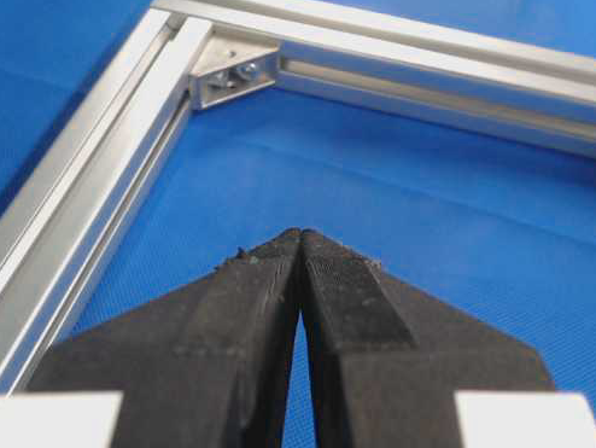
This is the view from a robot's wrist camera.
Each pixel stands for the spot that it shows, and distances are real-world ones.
Input: Next, the distance between pixel (507, 408) and pixel (364, 70). Tell me briefly.
Output: Around 271mm, point to point.
Input: Pixel (507, 408) — depth? Answer in a sentence.
Output: That's 66mm.
Input: At what distance from the camera does pixel (58, 114) appear? Tell me briefly.
Output: About 322mm from the camera.
Input: Using depth, how far is pixel (421, 58) from pixel (333, 12)? Answer in a sentence.
Output: That's roughly 47mm.
Input: How far does pixel (333, 12) lie from the point of view of this shot? Answer in a sentence.
Output: It's 333mm away.
Input: Find the distance between pixel (58, 114) and pixel (554, 153). Tell me briefly.
Output: About 207mm.
Input: For this image, is pixel (427, 260) less than 400mm away from the camera?
Output: yes
Input: Find the distance between pixel (421, 58) and the camera. Tell me briefly.
Output: 313mm from the camera.
